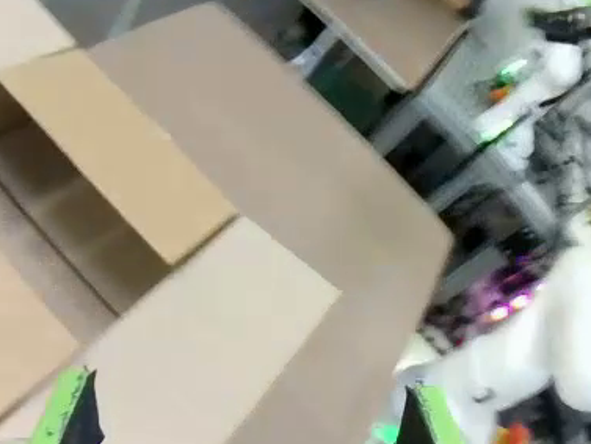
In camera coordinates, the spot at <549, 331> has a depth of 0.713 meters.
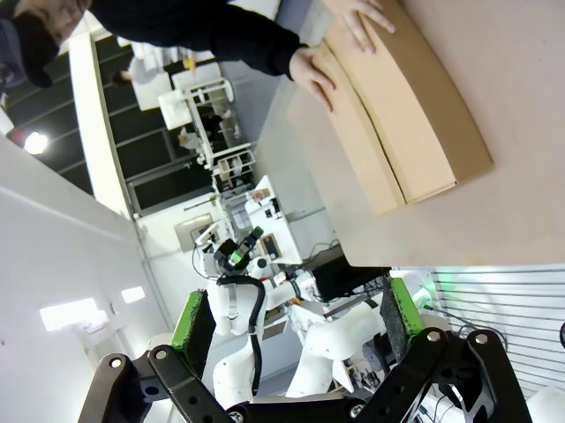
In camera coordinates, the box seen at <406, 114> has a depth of 0.435 meters.
